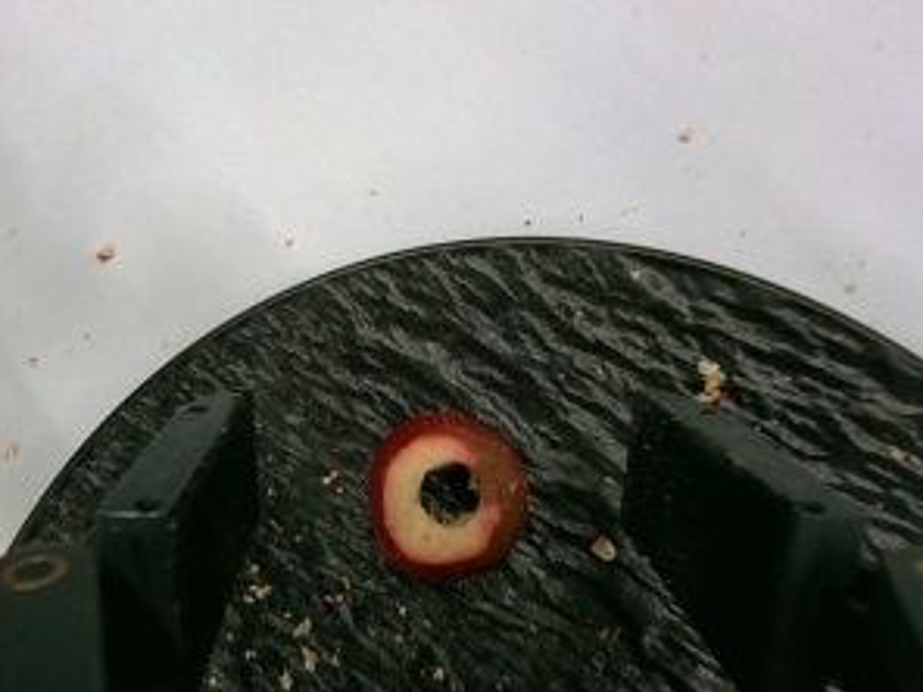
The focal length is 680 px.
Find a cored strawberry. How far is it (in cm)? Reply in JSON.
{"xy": [434, 550], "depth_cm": 11.4}
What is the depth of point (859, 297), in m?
0.143
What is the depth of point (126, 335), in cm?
16.5
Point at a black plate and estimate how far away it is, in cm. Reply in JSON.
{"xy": [509, 331], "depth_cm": 13.2}
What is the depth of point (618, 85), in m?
0.165
